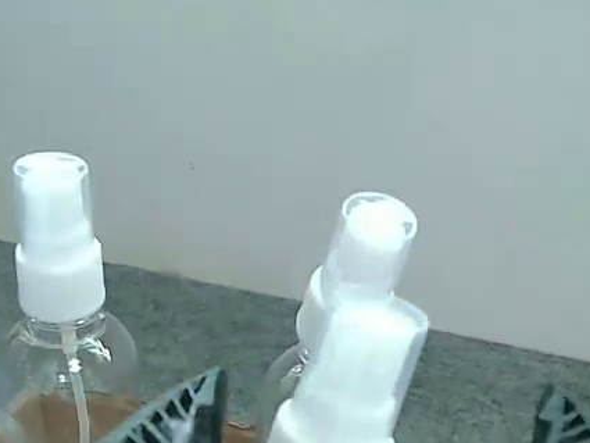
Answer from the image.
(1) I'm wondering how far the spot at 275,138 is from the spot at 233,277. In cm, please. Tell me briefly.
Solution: The distance is about 9.4 centimeters.
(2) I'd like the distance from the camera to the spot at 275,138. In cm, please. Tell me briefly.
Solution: Around 35.2 centimeters.
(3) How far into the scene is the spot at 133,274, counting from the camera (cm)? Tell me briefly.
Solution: Around 39.9 centimeters.
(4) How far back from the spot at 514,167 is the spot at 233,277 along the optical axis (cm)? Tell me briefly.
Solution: Estimated 6.7 centimeters.
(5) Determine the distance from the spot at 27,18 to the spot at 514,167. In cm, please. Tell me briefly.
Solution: The distance is about 28.1 centimeters.
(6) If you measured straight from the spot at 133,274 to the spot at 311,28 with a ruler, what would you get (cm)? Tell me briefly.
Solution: It's about 18.7 centimeters.
